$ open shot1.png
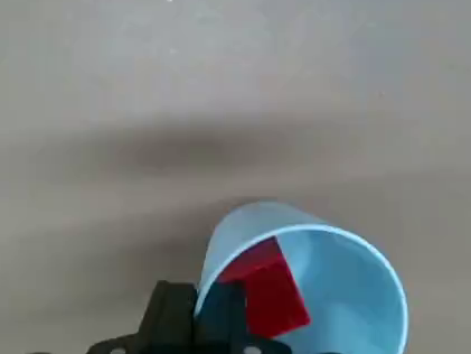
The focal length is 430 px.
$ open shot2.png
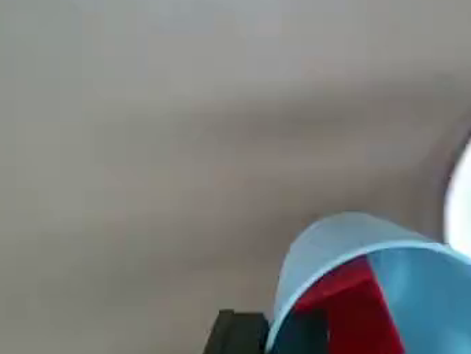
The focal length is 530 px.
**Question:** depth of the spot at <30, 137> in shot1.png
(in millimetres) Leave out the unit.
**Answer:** 238

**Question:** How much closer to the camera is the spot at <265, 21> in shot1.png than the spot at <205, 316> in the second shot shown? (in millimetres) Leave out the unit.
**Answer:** 138

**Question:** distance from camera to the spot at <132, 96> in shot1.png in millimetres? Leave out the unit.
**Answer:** 239

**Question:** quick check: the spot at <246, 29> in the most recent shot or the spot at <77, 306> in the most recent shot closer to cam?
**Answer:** spot at <246, 29> in the most recent shot

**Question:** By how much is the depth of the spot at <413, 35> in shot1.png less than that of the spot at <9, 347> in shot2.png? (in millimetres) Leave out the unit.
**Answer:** 151

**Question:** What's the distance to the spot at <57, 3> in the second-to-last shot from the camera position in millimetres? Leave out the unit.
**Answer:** 225

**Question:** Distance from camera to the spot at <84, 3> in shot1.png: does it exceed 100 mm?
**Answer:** Yes

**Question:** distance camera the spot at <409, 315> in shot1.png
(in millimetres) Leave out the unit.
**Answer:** 282

